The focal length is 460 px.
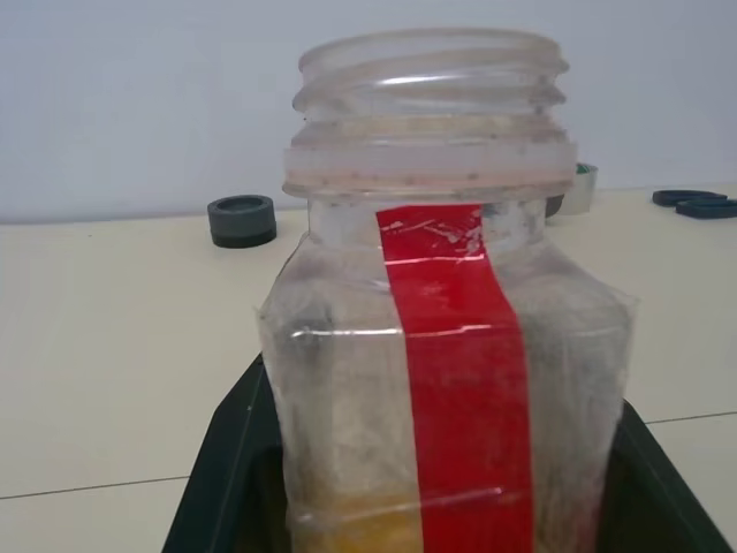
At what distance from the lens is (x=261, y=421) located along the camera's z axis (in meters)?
0.067

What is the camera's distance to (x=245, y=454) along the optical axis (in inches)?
2.44

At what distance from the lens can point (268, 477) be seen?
0.063m

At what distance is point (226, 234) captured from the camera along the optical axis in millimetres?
420

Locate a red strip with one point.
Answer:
[462,381]

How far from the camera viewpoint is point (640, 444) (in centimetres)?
6.8

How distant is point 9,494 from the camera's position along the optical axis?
181 mm

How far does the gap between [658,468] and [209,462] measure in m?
0.064

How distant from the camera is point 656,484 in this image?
0.063 meters

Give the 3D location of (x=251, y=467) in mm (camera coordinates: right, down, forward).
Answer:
(-16, 25, 61)

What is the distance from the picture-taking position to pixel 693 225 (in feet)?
1.491

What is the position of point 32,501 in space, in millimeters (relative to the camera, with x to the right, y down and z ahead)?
(-136, 89, 178)
